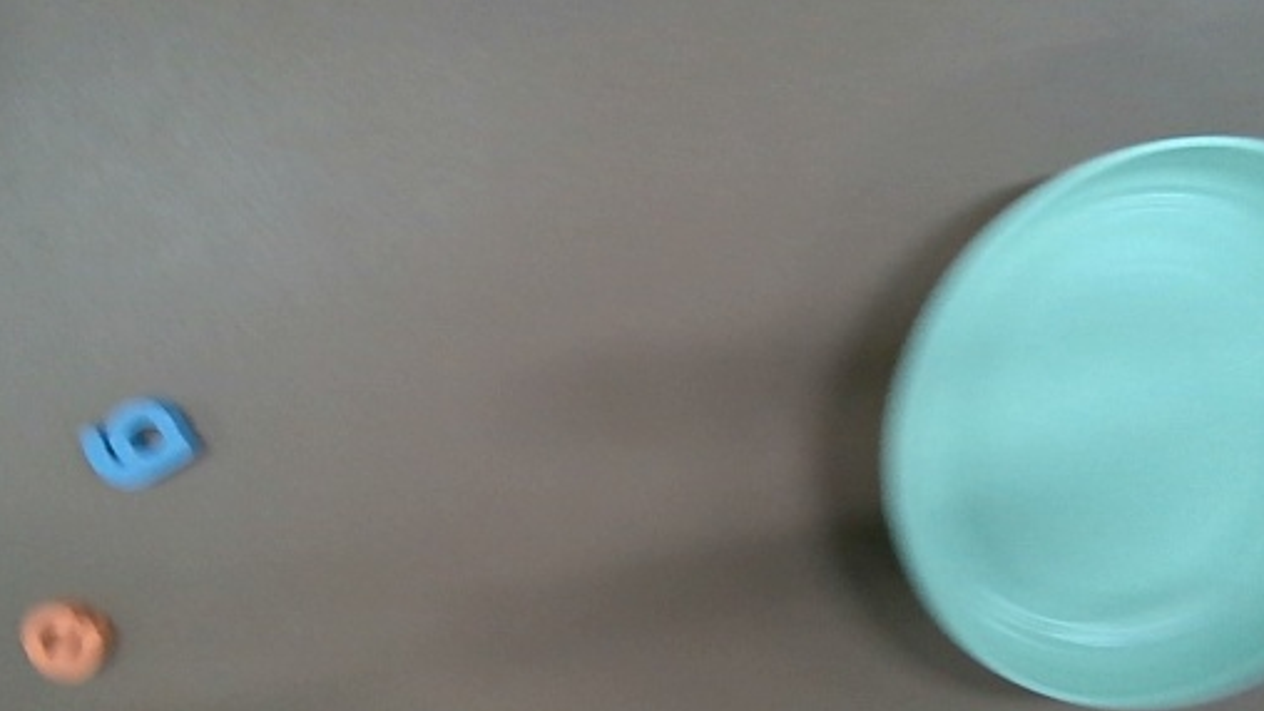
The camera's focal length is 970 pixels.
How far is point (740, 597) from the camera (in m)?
0.357
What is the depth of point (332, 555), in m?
0.343
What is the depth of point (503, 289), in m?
0.325
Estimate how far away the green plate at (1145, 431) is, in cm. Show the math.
True size ≈ 19.9 cm
Edges: (1144, 145), (1144, 707)
Size in pixels = 707 - 145 = 562 px
Distance from the camera = focal length * true size / size in pixels = 970 * 19.9 / 562 = 34.3 cm
